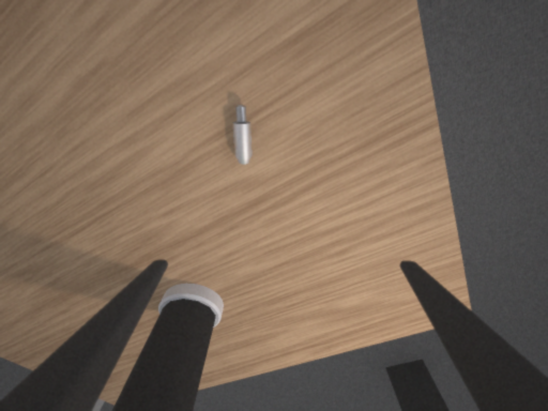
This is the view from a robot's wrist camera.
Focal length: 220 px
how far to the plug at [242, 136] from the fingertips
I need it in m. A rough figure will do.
about 0.13 m
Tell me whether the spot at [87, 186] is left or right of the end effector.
left
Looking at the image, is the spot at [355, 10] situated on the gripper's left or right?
right
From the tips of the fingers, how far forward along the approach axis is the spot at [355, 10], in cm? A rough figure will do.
about 14 cm
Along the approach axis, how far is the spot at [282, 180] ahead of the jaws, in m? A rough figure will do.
about 0.14 m
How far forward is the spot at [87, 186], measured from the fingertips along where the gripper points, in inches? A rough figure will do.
about 5 in
